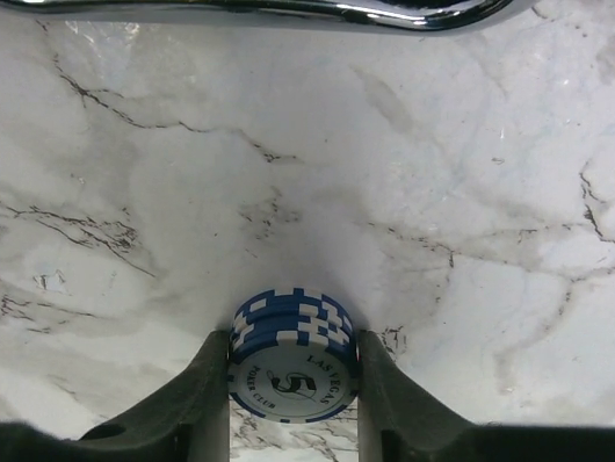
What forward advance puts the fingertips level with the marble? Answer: For the fingertips to be even with the marble, the arm must advance 1.3cm.
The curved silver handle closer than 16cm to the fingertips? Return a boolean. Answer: True
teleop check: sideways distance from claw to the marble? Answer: With respect to the gripper tips, the lateral displacement of the marble is 4.8cm right.
